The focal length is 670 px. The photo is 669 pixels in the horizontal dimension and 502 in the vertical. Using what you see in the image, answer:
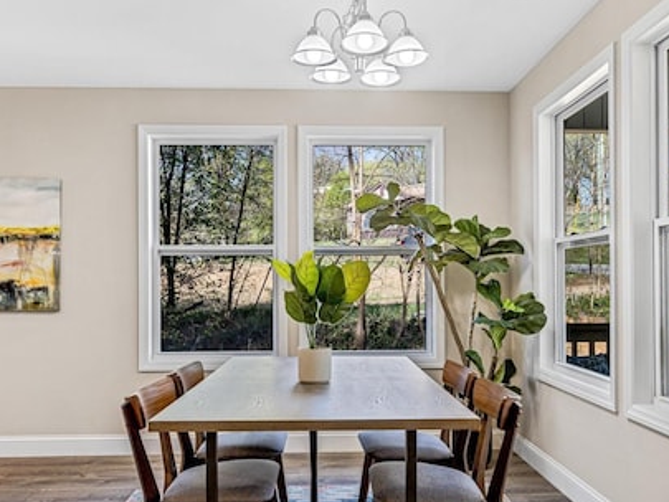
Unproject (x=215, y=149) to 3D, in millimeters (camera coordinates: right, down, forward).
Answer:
(-859, -731, 4910)

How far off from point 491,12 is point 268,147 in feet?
6.51

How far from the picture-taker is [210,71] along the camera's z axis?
4.42m

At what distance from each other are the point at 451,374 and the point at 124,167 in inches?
112

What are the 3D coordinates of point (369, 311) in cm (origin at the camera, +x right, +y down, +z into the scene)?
(26, 45, 493)

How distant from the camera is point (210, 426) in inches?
76.9

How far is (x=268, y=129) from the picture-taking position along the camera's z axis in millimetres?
4805

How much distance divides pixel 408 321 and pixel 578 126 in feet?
5.96

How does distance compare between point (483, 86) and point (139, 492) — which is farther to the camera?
point (483, 86)

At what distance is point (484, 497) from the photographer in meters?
2.33

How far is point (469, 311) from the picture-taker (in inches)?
190

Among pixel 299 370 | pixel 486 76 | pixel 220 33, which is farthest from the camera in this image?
pixel 486 76

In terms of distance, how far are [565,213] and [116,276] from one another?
9.95ft

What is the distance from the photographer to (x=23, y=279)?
4.68 m

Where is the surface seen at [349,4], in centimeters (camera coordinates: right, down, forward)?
(7, -120, 332)

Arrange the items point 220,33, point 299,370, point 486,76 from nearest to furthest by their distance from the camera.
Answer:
point 299,370 → point 220,33 → point 486,76

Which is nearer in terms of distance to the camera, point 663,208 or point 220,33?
point 663,208

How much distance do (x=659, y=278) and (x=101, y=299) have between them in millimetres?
3544

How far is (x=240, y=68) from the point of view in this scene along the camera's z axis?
14.3ft

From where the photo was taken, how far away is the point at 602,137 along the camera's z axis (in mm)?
3562

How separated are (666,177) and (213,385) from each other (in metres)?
2.10

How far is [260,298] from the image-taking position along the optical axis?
193 inches
